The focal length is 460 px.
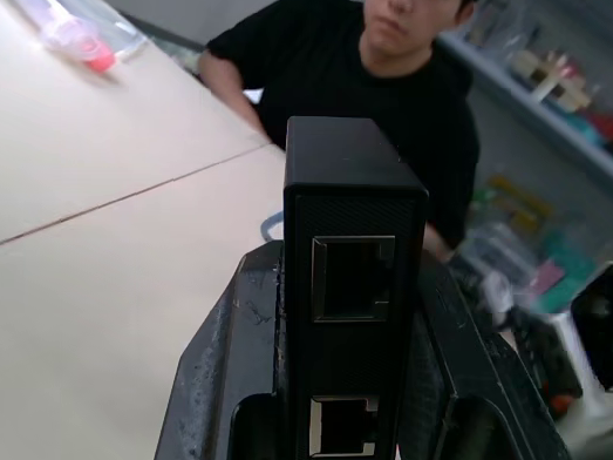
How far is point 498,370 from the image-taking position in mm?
63

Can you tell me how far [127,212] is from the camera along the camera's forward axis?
1.056 feet

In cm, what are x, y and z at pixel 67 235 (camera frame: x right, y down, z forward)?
(-13.9, 0.3, 26.3)

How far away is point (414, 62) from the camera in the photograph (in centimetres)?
80.2

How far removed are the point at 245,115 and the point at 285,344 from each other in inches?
31.10

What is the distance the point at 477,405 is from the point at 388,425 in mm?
23

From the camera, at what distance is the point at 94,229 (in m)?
0.284

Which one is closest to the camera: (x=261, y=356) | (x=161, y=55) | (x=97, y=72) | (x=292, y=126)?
(x=261, y=356)

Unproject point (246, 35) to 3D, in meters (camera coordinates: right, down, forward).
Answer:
(-0.109, -0.354, 0.833)

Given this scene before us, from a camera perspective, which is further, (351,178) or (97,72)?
(97,72)

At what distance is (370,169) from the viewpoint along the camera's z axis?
7.3 centimetres

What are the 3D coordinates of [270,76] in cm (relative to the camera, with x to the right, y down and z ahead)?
(-6.7, -28.1, 84.3)

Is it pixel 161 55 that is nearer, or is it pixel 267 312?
pixel 267 312

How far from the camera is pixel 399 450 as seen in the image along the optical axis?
8.2 centimetres

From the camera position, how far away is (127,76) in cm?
53.9

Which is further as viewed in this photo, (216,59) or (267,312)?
(216,59)

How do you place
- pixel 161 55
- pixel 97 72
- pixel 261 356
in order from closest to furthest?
pixel 261 356 → pixel 97 72 → pixel 161 55

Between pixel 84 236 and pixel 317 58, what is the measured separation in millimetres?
651

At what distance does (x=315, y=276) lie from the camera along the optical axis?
70mm

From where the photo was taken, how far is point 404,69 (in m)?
0.807

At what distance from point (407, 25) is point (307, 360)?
76.9 cm
